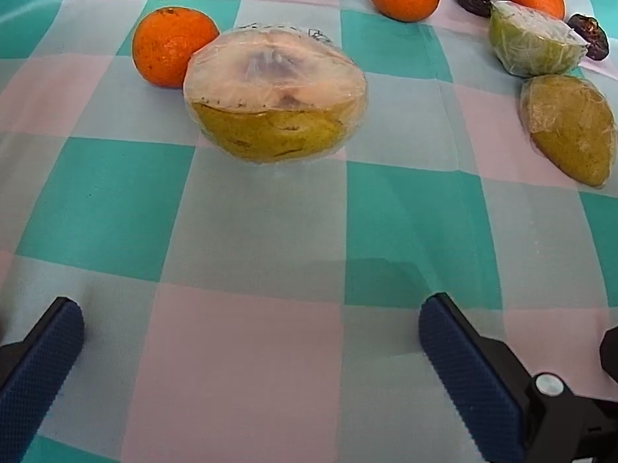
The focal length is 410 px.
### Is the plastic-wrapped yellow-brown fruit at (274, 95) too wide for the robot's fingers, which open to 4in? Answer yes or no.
No

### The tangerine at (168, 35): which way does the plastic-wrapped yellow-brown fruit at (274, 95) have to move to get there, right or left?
Left

